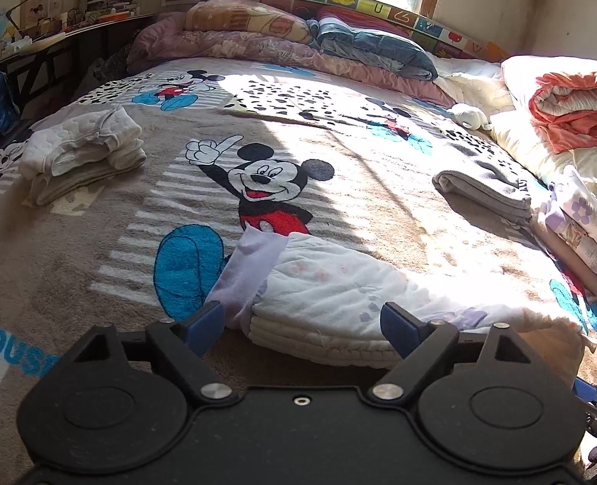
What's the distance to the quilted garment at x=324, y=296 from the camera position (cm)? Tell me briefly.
21 cm or so.

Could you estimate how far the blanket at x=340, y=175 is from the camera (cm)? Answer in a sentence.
It's 44 cm away.

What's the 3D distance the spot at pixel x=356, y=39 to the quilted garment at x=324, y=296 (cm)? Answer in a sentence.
That's roughly 116 cm.

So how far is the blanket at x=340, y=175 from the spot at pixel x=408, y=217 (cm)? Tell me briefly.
Best guess: 12 cm.

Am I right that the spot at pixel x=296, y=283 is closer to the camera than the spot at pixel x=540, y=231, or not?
yes

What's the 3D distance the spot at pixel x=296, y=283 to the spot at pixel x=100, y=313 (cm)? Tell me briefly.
Approximately 18 cm.

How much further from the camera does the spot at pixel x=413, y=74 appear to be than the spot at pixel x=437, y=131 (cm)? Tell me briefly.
28 cm behind.

